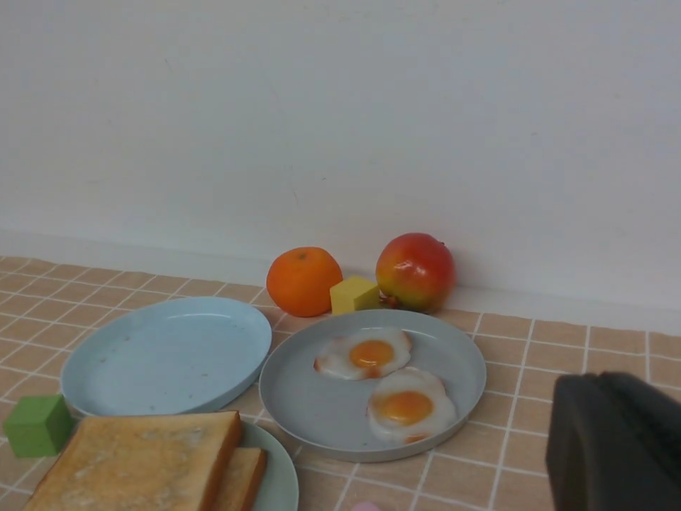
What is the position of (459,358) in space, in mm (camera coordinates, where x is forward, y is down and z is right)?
(556, 90, 103)

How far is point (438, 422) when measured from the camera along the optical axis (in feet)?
1.595

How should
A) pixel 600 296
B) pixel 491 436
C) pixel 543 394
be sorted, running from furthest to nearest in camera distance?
pixel 600 296, pixel 543 394, pixel 491 436

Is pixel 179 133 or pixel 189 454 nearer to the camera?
pixel 189 454

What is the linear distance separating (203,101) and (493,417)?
1.439 feet

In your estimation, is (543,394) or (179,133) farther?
(179,133)

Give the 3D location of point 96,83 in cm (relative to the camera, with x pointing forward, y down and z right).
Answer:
(73.6, -19.5, -27.7)

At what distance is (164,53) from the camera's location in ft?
2.243

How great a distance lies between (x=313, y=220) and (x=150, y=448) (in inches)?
13.29

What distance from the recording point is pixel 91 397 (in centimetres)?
56.2

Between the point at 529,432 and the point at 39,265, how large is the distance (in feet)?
2.074

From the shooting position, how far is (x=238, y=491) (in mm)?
429

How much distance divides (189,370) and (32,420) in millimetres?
137

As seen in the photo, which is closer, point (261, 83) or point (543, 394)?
point (543, 394)

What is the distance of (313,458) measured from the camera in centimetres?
47.6

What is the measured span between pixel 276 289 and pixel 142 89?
10.85 inches

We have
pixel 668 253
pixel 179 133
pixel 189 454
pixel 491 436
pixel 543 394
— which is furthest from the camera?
pixel 179 133

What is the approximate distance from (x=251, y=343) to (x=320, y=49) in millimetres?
288

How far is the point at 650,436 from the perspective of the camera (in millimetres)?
90

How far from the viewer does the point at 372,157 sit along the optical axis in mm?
648

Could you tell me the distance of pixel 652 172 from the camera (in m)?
0.558

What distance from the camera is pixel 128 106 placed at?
2.409 feet

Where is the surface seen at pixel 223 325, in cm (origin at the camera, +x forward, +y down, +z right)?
(64.7, 7.1, -11.8)
